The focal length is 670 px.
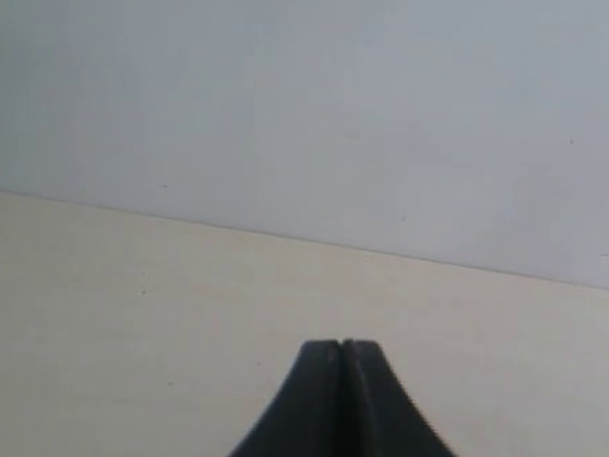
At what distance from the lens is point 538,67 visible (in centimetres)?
65.3

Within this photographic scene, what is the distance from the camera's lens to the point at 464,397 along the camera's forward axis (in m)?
0.531

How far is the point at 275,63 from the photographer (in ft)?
2.098

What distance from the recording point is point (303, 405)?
0.302 ft

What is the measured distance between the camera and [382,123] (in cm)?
67.3

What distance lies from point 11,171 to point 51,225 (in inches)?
3.20

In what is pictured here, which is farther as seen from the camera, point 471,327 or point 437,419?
point 471,327

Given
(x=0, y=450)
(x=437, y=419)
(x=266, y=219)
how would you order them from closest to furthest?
1. (x=0, y=450)
2. (x=437, y=419)
3. (x=266, y=219)

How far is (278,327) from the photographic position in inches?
22.21

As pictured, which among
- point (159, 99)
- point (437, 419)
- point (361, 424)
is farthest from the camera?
point (159, 99)

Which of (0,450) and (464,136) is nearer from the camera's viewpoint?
(0,450)

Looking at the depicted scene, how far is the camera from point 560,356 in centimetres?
62.1

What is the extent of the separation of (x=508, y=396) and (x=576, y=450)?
6.6cm

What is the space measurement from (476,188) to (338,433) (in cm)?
64.4

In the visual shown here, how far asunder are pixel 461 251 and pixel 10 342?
46.7 centimetres

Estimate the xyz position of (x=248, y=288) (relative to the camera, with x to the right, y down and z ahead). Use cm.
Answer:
(-5.1, 5.4, 61.5)

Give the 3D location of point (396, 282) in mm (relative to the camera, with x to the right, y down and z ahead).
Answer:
(94, 55, 687)

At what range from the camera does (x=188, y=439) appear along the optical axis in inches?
16.89

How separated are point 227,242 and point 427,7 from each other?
30.1 centimetres

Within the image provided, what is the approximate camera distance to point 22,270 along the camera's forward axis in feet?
1.849

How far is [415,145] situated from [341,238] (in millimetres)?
130

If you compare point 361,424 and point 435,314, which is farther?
point 435,314

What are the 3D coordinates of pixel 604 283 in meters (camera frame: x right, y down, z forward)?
(0.352, 0.065, 0.781)
